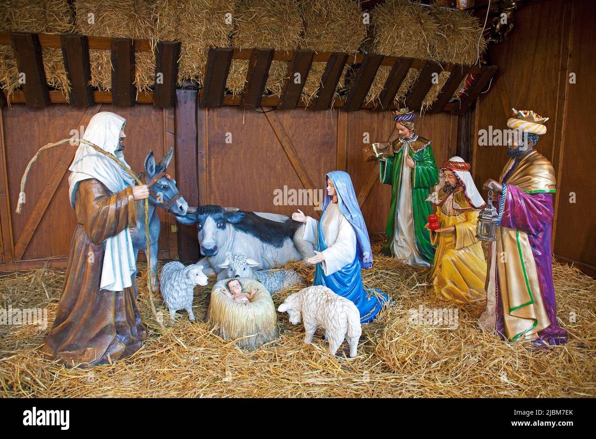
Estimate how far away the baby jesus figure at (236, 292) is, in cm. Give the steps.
Edges: (226, 282), (252, 297)
Actual size ~ 27.4 cm
Size in the image = sqrt((252 - 226)**2 + (297 - 282)**2) = 30 px
Focal length ~ 510 px
Depth = focal length * actual size / size in the image = 510 * 27.4 / 30 = 465.8 cm
